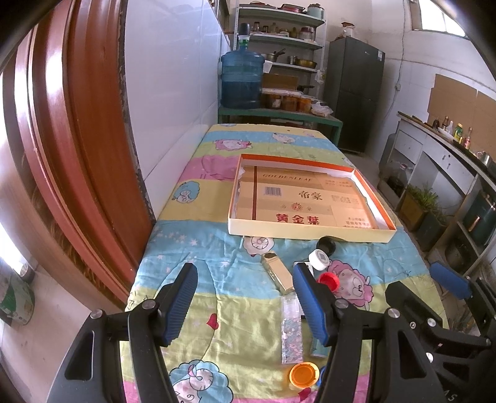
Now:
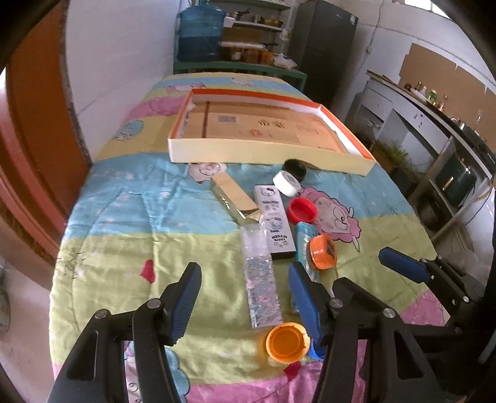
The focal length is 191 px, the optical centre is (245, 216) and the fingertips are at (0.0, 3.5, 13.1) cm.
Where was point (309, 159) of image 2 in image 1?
[339, 235]
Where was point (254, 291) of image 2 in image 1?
[287, 340]
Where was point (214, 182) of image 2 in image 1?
[263, 257]
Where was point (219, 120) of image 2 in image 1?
[266, 192]
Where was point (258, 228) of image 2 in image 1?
[294, 297]
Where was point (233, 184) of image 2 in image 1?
[278, 261]
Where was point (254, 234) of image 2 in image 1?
[291, 302]
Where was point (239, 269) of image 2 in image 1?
[278, 324]
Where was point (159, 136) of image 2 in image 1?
[216, 205]
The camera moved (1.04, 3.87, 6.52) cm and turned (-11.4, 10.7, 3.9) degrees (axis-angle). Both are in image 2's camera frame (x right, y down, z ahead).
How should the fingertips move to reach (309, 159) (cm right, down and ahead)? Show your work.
Match in image 1: (339, 235)
Lens distortion: too large to triangulate
Estimated depth ≈ 23.0 cm
Right of the camera ≈ 8.2 cm
Down from the camera ≈ -7.4 cm
Offset = (right, down, depth) − fingertips = (8.2, -7.4, 23.0) − (0.0, 3.5, 13.1) = (8.2, -10.9, 9.9) cm
Between the fingers? no
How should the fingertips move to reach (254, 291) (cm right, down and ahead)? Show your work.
Match in image 1: (287, 340)
Lens distortion: too large to triangulate
Estimated depth ≈ 12.3 cm
Right of the camera ≈ 0.6 cm
Down from the camera ≈ 5.1 cm
Offset = (right, down, depth) − fingertips = (0.6, 5.1, 12.3) − (0.0, 3.5, 13.1) = (0.6, 1.6, -0.8) cm
Between the fingers? maybe
